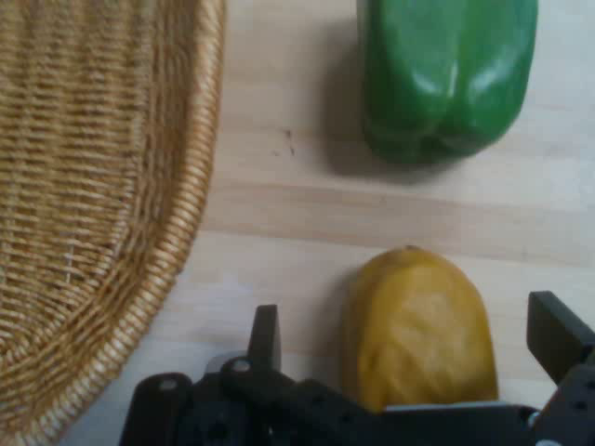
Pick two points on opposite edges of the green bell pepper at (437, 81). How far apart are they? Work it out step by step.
Real span: about 5.9 cm
Edges: (363, 81), (527, 81)
Apparent span = 527 - 363 = 164 px
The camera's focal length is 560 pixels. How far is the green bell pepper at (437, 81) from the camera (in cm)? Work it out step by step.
Depth = focal length * real span / apparent span = 560 * 5.9 / 164 = 20.1 cm
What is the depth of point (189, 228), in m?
0.193
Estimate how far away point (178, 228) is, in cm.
19.2
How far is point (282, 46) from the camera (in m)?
0.264
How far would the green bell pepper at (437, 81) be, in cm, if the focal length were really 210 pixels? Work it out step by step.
Depth = focal length * real span / apparent span = 210 * 5.9 / 164 = 7.6 cm
